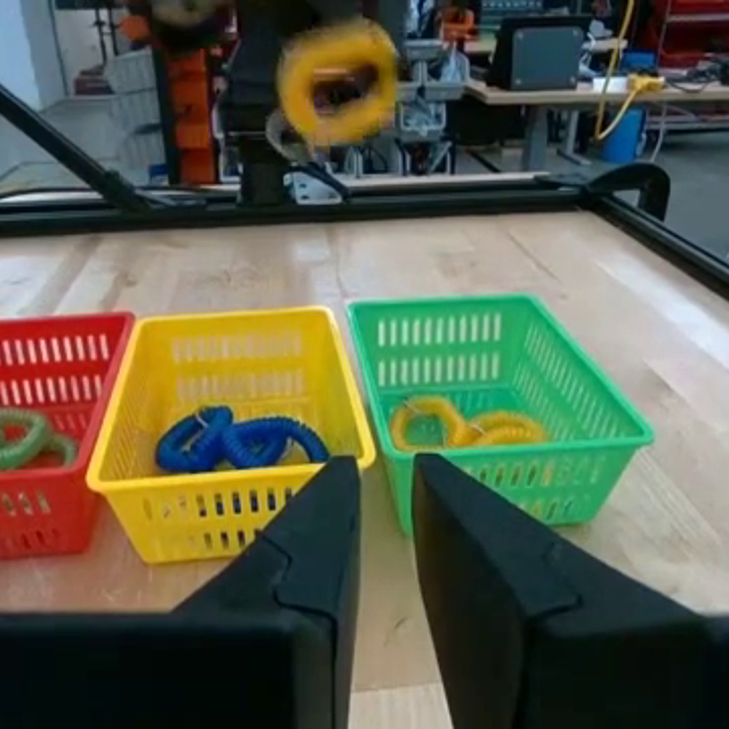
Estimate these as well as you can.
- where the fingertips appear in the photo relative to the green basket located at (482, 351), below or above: below
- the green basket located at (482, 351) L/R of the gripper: right
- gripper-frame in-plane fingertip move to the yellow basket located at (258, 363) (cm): 5 left; 7 down
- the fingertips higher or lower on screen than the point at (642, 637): higher
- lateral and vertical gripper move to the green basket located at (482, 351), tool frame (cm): 9 right; 7 down
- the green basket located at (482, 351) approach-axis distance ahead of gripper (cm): 27
